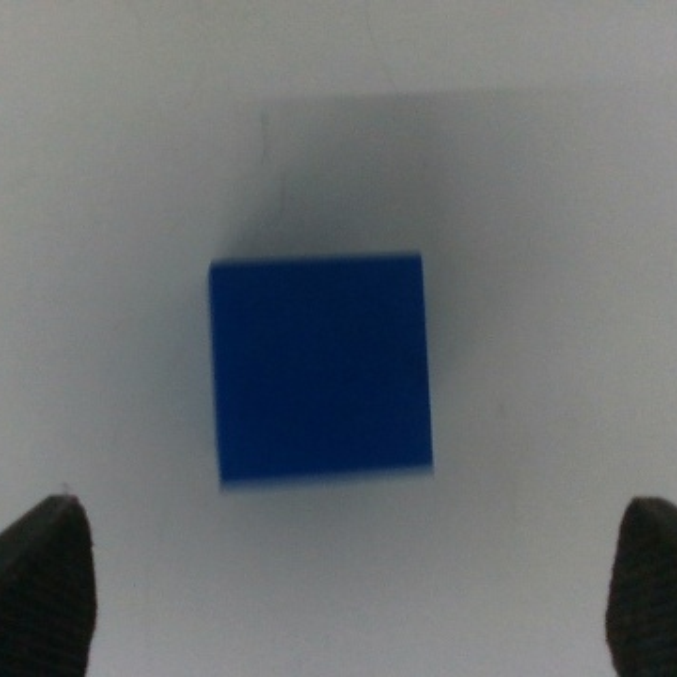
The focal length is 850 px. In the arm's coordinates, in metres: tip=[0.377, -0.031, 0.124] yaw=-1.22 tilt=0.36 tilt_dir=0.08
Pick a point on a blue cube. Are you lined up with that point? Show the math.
Blue cube: pixel (320, 369)
Where the gripper would land: (292, 459)
Offset right in the picture: about 0.007 m
Offset up in the picture: about 0.023 m
Picture right, in the arm's axes = (cos(yaw), sin(yaw)) = (cos(-1.22), sin(-1.22)) = (0.344, -0.939)
Picture up, in the arm's axes = (-sin(yaw), cos(yaw)) = (0.939, 0.344)
Move = offset right * picture right + offset up * picture up = 0.007 * (0.344, -0.939) + 0.023 * (0.939, 0.344) = (0.024, 0.001) m
Goal = tip + move = (0.377, -0.031) + (0.024, 0.001) = (0.401, -0.030) m
Length of the move = sqrt(0.024^2 + 0.001^2) = 0.024 m
Lined up (within 0.02 m)? 0.024 >= 0.02, so no
